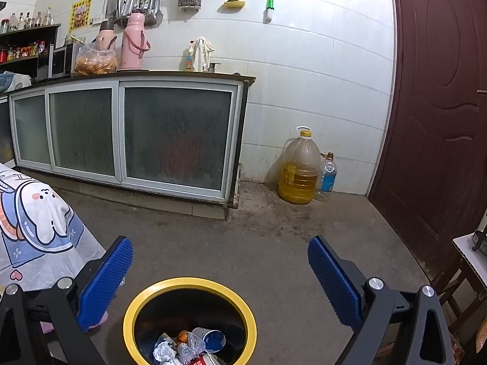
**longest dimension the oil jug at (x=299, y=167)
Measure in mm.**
Along its longest axis, the oil jug at (x=299, y=167) measures 539 mm.

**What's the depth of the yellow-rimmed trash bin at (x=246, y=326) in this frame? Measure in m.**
The estimated depth of the yellow-rimmed trash bin at (x=246, y=326) from the camera is 0.39 m.

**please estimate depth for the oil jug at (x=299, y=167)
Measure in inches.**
Relative to the camera, the oil jug at (x=299, y=167) sits at a depth of 55 in.

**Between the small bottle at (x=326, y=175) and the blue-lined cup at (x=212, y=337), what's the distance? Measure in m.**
The vector from the small bottle at (x=326, y=175) to the blue-lined cup at (x=212, y=337) has a length of 1.36 m.

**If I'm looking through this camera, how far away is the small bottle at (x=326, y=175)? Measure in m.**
In this image, the depth of the small bottle at (x=326, y=175) is roughly 1.48 m.

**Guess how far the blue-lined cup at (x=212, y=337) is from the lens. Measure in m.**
In camera coordinates, the blue-lined cup at (x=212, y=337) has a depth of 0.47 m.

